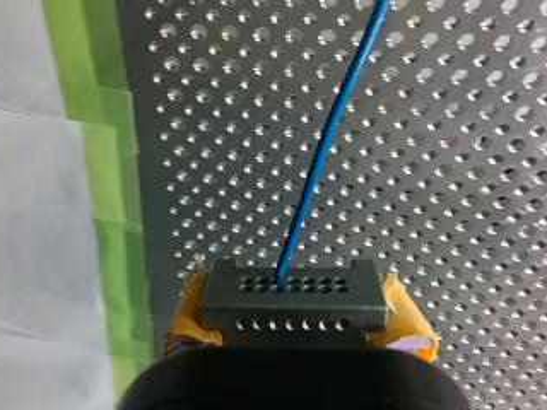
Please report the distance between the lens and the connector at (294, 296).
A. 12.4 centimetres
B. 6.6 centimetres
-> A
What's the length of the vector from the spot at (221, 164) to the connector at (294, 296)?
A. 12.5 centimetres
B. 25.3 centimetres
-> B
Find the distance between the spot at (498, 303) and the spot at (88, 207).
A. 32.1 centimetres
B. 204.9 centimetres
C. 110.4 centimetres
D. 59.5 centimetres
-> A
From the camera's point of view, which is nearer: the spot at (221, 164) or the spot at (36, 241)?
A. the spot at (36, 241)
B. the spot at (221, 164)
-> B
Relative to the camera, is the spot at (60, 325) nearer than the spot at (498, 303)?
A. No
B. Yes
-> A
